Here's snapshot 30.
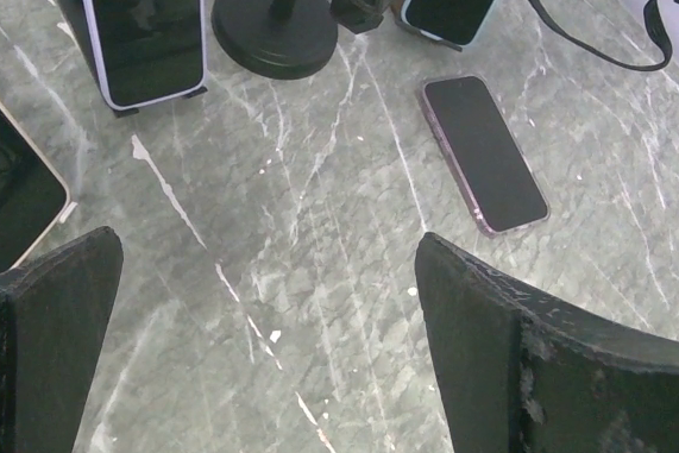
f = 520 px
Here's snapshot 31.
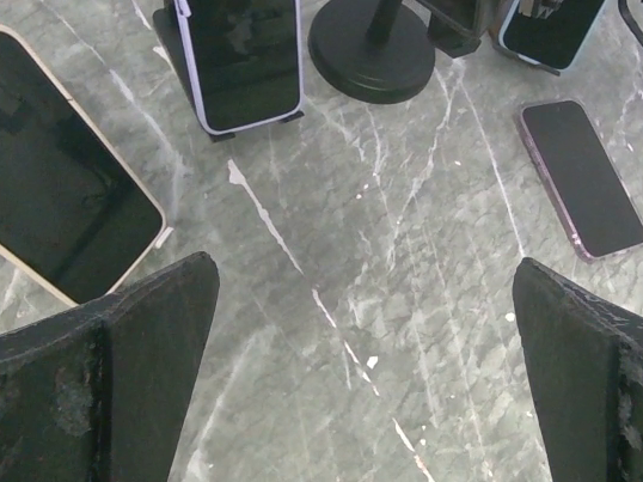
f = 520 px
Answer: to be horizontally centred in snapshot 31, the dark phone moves left.
